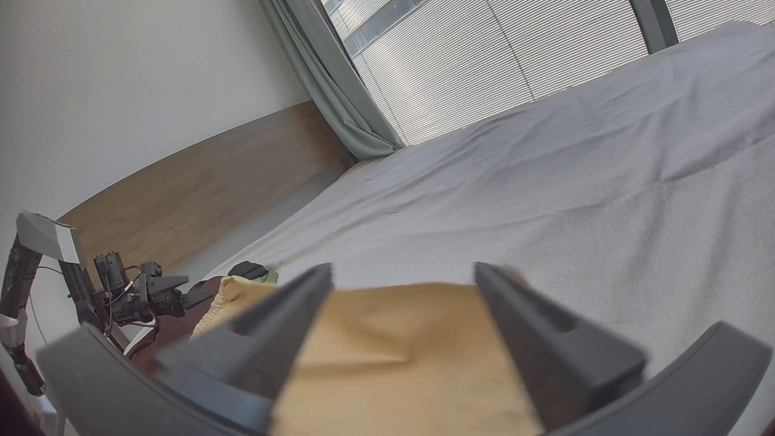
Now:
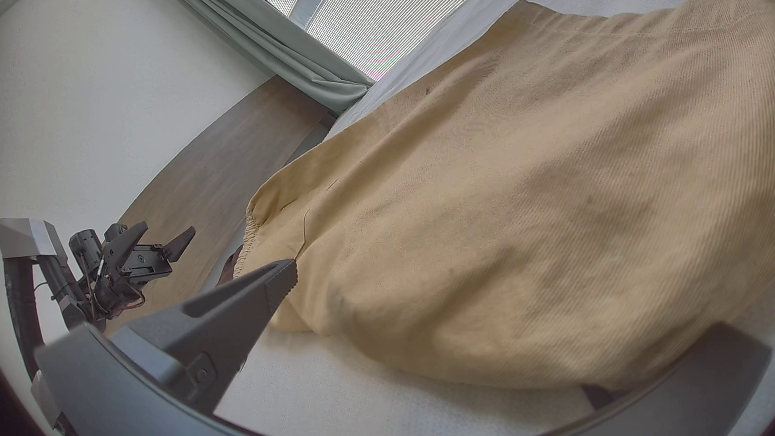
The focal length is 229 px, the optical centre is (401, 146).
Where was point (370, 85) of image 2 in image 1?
[396, 148]
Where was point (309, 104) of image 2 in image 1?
[334, 141]
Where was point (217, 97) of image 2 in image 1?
[251, 101]
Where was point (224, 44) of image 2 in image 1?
[277, 50]
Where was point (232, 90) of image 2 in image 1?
[269, 99]
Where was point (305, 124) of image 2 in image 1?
[324, 158]
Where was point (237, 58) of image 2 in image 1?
[284, 69]
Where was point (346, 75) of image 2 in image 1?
[378, 129]
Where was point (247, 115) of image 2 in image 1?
[271, 130]
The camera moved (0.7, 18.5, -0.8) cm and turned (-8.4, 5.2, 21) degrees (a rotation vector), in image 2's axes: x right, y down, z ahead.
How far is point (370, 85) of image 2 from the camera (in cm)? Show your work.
In image 1: (396, 148)
Lens distortion: small
Without the rotation = (396, 148) rotated by (8.4, -5.2, -21) degrees = (370, 120)
Shift in y = 120 - 85 = 35 px
Pixels from centre = 120 - 146 = -26 px
Depth = (focal length * move down - pixels from centre * move ahead) / shift = (229 * 18.5 - (-26) * (-0.8)) / 35 = (4236.5 - 20.8) / 35 = 4215.7 / 35 = 120.4 cm
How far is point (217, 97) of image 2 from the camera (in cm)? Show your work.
In image 1: (251, 101)
Lens distortion: too large to triangulate
Depth ≈ 95.5 cm
